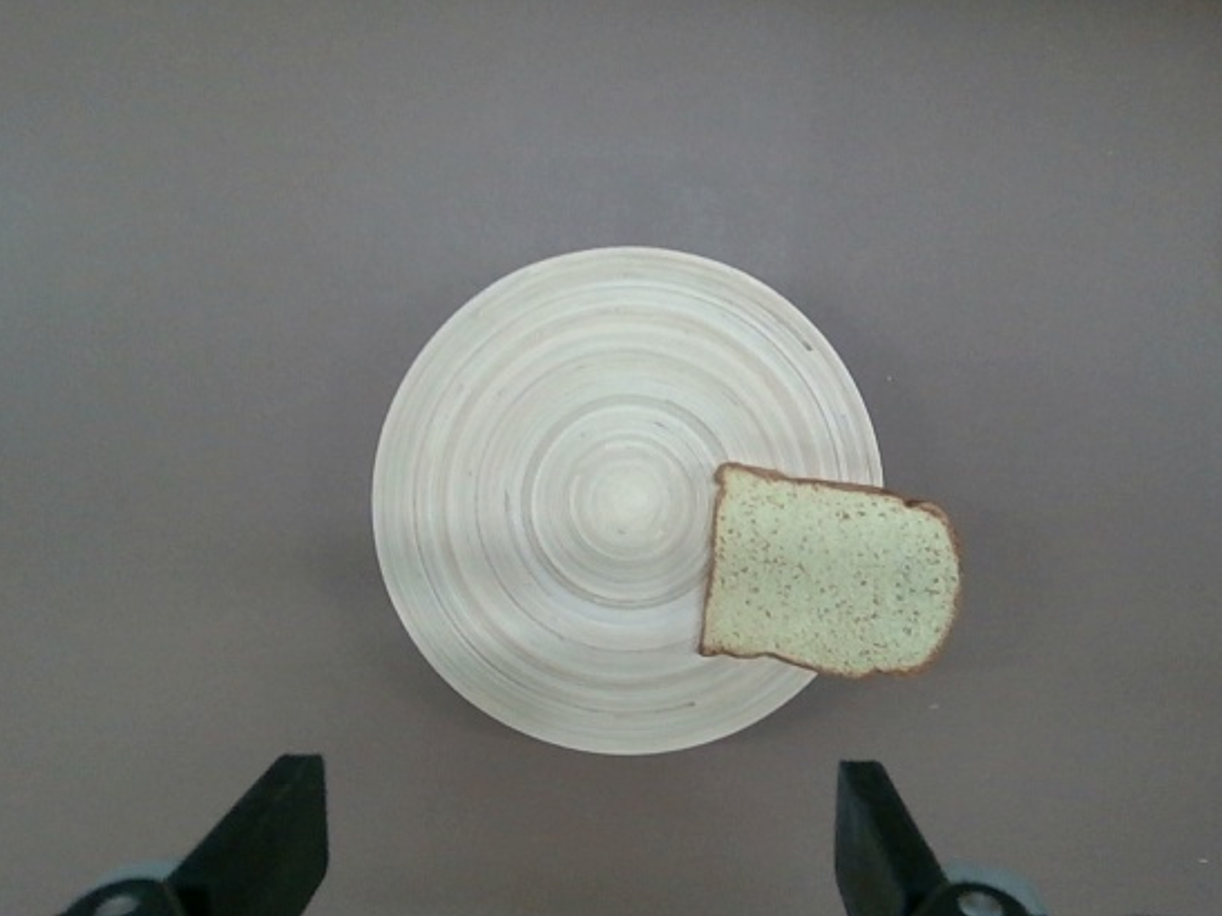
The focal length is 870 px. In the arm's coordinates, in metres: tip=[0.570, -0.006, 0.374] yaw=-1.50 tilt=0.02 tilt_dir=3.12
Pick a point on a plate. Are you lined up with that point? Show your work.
Plate: at (566, 423)
Going straight down, the gripper lands at: (624, 483)
Offset right in the image ≈ -0.034 m
Offset up in the image ≈ 0.038 m
Image right, in the arm's axes = (cos(yaw), sin(yaw)) = (cos(-1.50), sin(-1.50)) = (0.071, -0.997)
Image up, in the arm's axes = (-sin(yaw), cos(yaw)) = (0.997, 0.071)
Move = offset right × image right + offset up × image up = -0.034 × (0.071, -0.997) + 0.038 × (0.997, 0.071) = (0.035, 0.037) m
Goal = tip + move = (0.570, -0.006) + (0.035, 0.037) = (0.605, 0.031) m
Distance to move = √(0.035² + 0.037²) = 0.051 m
Lined up (within 0.02 m)? 0.051 ≥ 0.02, so no
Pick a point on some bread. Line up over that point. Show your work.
Bread: at (834, 579)
Going straight down, the gripper lands at: (624, 483)
Offset right in the image ≈ 0.120 m
Offset up in the image ≈ -0.052 m
Image right, in the arm's axes = (cos(yaw), sin(yaw)) = (cos(-1.50), sin(-1.50)) = (0.071, -0.997)
Image up, in the arm's axes = (-sin(yaw), cos(yaw)) = (0.997, 0.071)
Move = offset right × image right + offset up × image up = 0.120 × (0.071, -0.997) + (-0.052) × (0.997, 0.071) = (-0.043, -0.123) m
Goal = tip + move = (0.570, -0.006) + (-0.043, -0.123) = (0.527, -0.129) m
Distance to move = √((-0.043)² + (-0.123)²) = 0.130 m
Lined up already (within 0.02 m)? 0.130 ≥ 0.02, so no
